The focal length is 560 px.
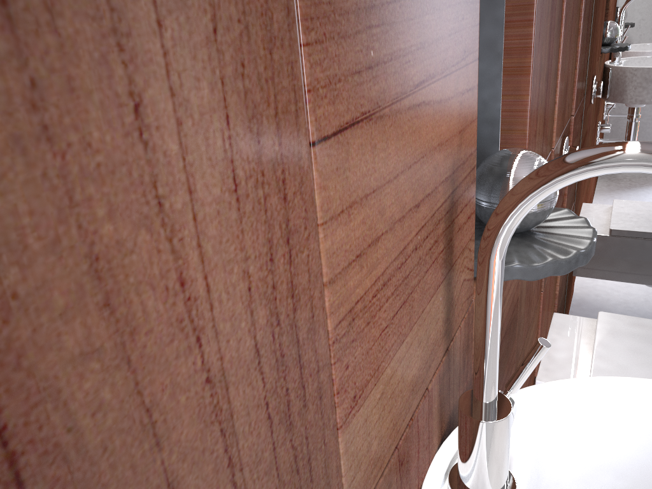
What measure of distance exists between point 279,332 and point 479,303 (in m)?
0.21

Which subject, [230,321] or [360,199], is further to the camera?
[360,199]

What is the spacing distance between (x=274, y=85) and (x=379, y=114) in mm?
108

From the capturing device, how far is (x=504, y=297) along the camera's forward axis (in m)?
0.78

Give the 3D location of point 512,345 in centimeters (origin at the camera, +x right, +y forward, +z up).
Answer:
(30, 92, -16)

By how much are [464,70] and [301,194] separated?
277 mm

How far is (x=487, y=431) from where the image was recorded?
0.44 m

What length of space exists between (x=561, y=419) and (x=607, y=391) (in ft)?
0.18

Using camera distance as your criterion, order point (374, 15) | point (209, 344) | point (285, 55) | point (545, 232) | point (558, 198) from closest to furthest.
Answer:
point (209, 344) < point (285, 55) < point (374, 15) < point (545, 232) < point (558, 198)

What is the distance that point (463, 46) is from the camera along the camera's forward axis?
1.48 ft

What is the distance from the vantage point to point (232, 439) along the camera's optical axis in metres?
0.22

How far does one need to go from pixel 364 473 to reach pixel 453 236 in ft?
0.73

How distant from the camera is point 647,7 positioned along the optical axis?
4.76 ft

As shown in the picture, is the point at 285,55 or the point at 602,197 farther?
the point at 602,197

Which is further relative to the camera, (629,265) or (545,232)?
(629,265)

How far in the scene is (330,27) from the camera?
25cm

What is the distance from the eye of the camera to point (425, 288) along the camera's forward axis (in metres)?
0.43

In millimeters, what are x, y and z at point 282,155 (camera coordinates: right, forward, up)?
(-18, 228, 36)

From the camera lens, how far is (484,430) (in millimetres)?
436

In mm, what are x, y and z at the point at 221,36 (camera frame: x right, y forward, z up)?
(-34, 187, 69)

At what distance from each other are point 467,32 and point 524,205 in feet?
0.57

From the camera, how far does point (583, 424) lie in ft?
1.99

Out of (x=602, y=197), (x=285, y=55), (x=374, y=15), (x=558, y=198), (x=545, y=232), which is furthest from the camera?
(x=602, y=197)
